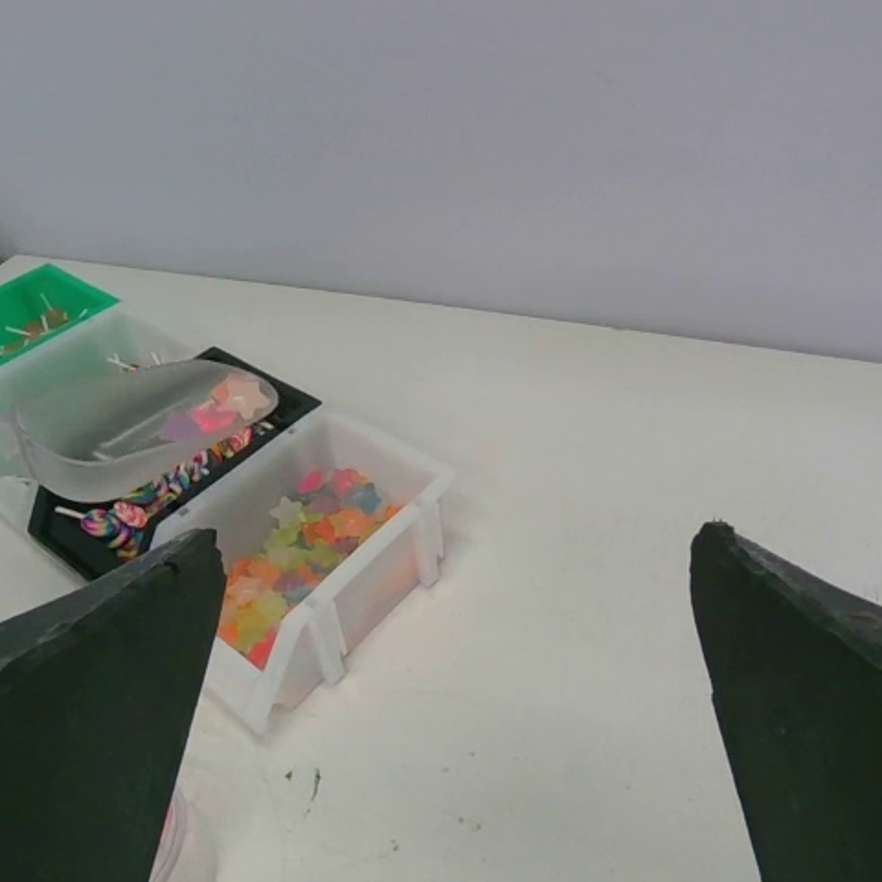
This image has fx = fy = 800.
**Along the approach direction, how far must the gripper still advance to reach the frosted plastic scoop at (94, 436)? I need it in cm. Round it. Write numbers in words.**
Thirteen centimetres.

**Distance the end effector must still advance to come level with the gummy bin at (331, 441)? I need it in cm. Round it. Write numbers in words.**
Twenty-seven centimetres.

**How far do I shift left or right to line up with the frosted plastic scoop? I need it in cm. Round it. Write numbers in words.**
Fifteen centimetres left.

**Relative to my fingertips, how far to the side is the gummy bin at (331, 441)? I need it in cm. Round it. Write numbers in words.**
Nine centimetres left.

